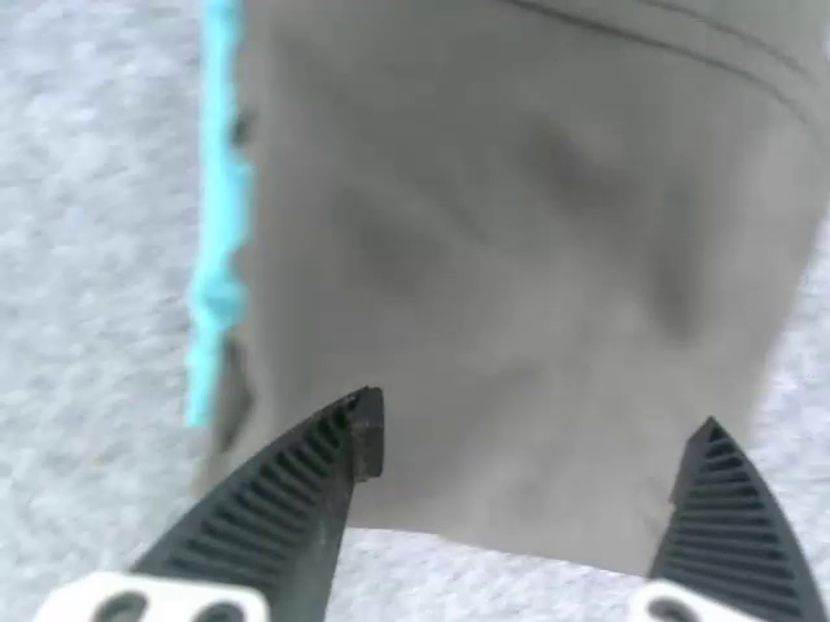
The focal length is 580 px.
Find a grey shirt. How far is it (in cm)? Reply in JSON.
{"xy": [518, 235], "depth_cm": 18.2}
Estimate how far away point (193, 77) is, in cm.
16.3
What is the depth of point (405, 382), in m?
0.195
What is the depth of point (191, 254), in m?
0.178
